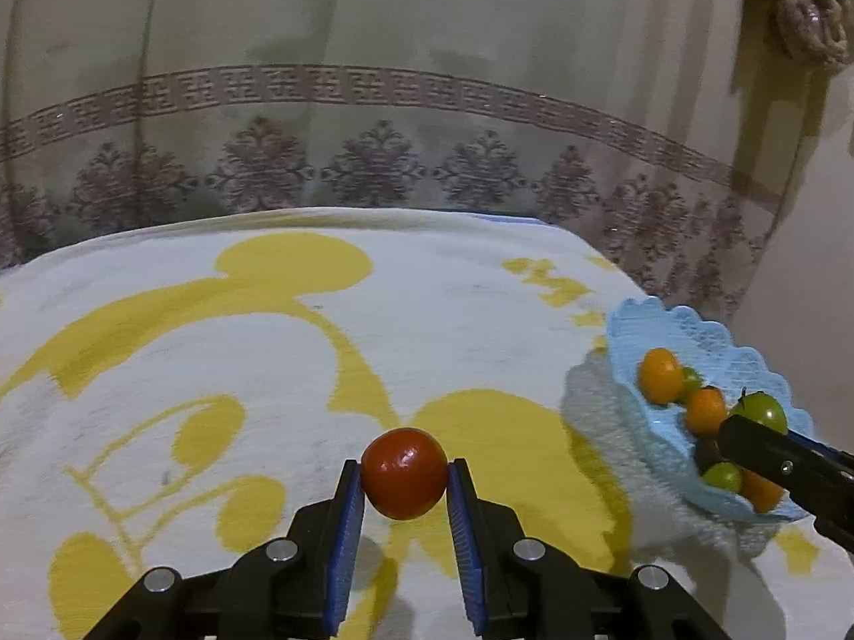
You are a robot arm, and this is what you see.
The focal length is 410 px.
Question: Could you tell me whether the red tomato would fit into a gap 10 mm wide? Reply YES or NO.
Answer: NO

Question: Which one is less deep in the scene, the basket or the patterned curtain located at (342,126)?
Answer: basket

